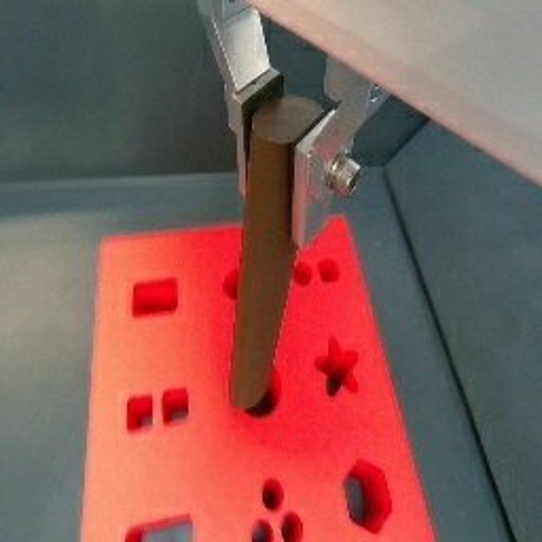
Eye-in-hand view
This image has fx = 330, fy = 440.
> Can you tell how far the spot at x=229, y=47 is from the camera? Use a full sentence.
From the lens, the spot at x=229, y=47 is about 11.6 cm away.
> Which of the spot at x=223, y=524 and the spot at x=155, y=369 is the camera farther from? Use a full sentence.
Comparing the spot at x=223, y=524 with the spot at x=155, y=369, the object at greater depth is the spot at x=155, y=369.
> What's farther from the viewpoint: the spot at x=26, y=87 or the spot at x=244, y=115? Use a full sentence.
In terms of distance to the camera, between the spot at x=26, y=87 and the spot at x=244, y=115 the larger belongs to the spot at x=26, y=87.
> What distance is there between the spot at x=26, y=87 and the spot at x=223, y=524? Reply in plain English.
Straight-line distance, the spot at x=26, y=87 to the spot at x=223, y=524: 33.3 cm.
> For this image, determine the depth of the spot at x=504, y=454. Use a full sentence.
In camera coordinates, the spot at x=504, y=454 has a depth of 28.4 cm.
